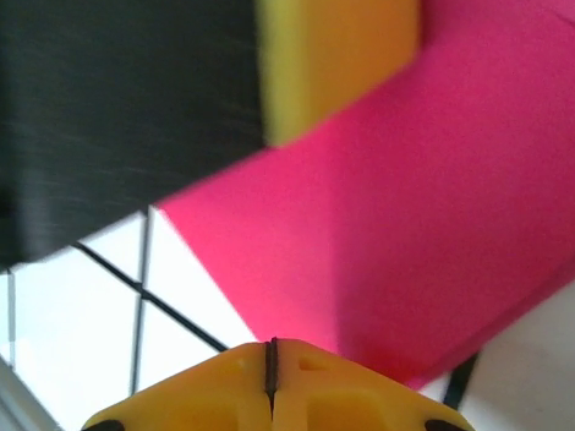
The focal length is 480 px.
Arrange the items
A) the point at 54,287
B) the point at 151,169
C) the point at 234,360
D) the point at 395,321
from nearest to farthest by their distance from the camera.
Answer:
the point at 151,169
the point at 234,360
the point at 395,321
the point at 54,287

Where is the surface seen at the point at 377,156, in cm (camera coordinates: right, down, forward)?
(1.8, -1.2, 10.0)

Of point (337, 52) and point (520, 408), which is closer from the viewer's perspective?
point (337, 52)

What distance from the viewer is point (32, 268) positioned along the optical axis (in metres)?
0.21

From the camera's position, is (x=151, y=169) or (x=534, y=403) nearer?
(x=151, y=169)

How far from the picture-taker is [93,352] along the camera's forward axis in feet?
0.63

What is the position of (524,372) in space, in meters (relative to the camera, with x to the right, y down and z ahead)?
(0.043, 0.029, 0.092)

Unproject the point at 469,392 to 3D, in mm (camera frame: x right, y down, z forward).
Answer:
(36, 35, 99)

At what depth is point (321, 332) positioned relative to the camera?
11.8 centimetres

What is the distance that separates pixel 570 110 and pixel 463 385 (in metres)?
0.06

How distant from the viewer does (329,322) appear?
0.12 meters

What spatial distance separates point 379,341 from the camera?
0.357ft

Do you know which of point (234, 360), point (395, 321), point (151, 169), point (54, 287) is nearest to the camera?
point (151, 169)

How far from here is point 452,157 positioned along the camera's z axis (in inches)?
3.58

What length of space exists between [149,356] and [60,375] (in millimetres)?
76

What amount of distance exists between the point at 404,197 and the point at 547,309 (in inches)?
1.24

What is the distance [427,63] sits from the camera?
0.294 ft

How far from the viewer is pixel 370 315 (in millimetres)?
109

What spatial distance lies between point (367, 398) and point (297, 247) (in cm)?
5.0

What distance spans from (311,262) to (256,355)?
0.04 m

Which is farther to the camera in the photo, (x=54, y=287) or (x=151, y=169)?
(x=54, y=287)

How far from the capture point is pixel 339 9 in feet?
0.21
